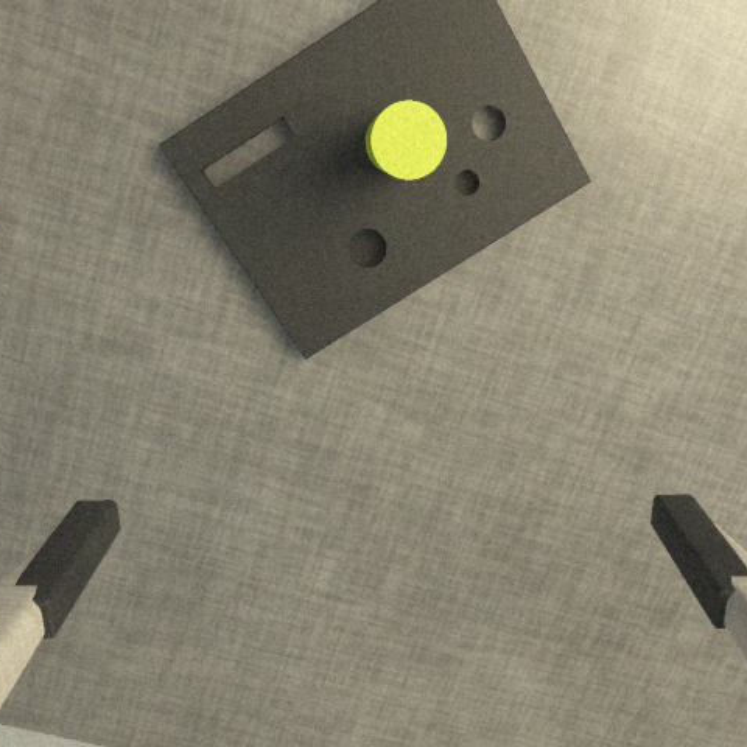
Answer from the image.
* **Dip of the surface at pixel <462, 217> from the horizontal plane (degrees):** 0
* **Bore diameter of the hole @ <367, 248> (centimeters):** 1.4
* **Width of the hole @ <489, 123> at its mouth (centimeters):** 1.2
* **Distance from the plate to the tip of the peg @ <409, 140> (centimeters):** 5.3
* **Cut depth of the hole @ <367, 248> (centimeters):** 0.6
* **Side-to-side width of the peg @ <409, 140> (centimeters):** 2.1
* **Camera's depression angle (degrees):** 74
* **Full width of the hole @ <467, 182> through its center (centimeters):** 0.9
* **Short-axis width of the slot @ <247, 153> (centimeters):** 0.8
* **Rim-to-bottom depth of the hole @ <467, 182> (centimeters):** 0.5
